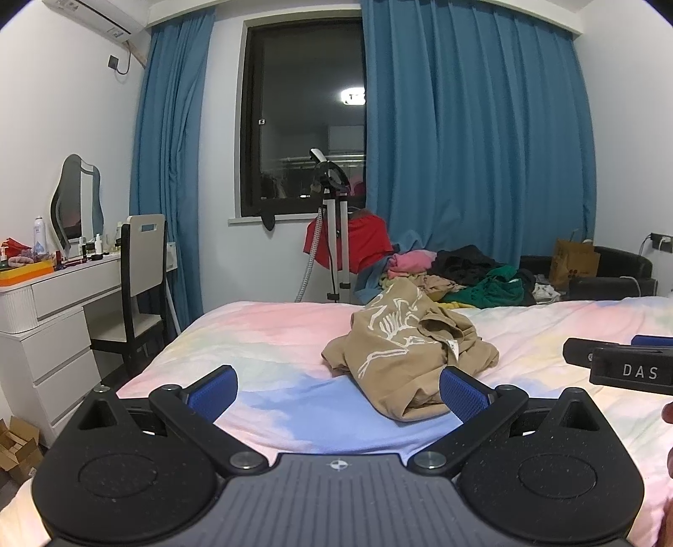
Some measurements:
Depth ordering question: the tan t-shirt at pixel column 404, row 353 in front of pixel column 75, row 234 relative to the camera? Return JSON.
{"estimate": true}
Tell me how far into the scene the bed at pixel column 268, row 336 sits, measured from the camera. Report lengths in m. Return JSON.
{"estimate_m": 0.602}
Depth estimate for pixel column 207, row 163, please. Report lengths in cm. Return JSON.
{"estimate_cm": 175.2}
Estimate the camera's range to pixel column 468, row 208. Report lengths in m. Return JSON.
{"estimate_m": 1.693}
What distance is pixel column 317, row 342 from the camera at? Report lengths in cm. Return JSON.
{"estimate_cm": 59.7}
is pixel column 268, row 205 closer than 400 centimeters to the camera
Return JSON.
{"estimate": true}
